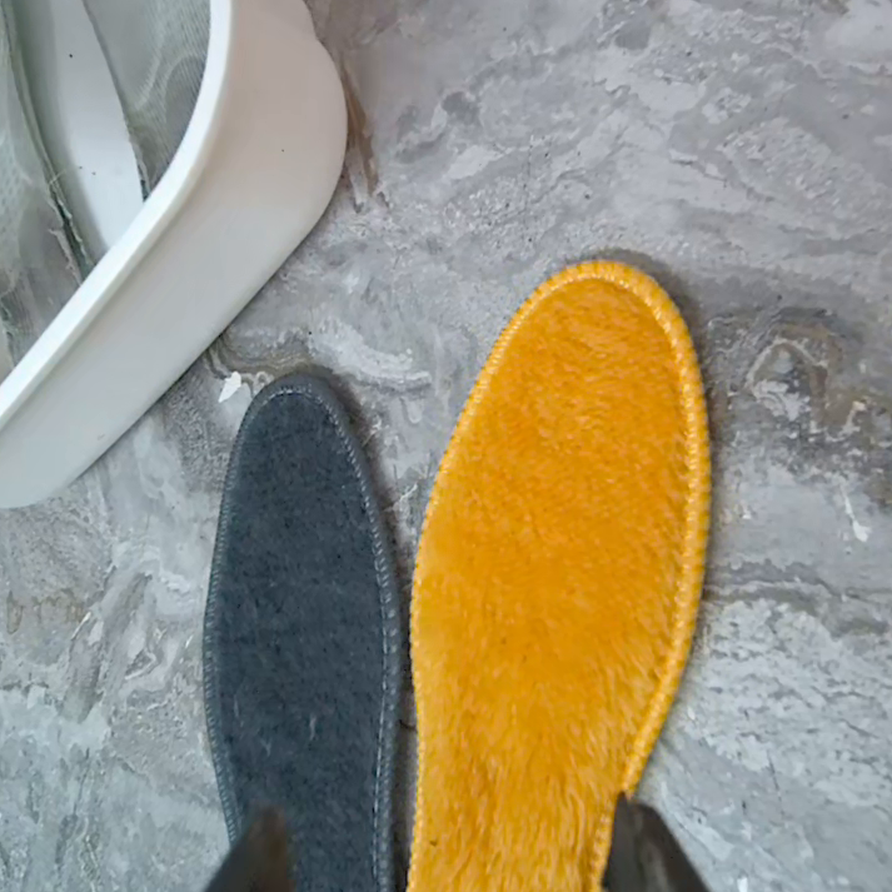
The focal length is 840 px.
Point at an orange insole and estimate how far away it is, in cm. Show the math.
Position in the image: (561, 558)
Edge pixels: (414, 693), (663, 718)
Apparent size = √((663 − 414)² + (718 − 693)²) = 250 px
Physical size ≈ 6.8 cm
Depth = focal length × physical size / apparent size = 840 × 6.8 / 250 = 22.8 cm
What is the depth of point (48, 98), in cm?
39.0
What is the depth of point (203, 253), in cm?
25.0
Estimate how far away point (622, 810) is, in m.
0.098
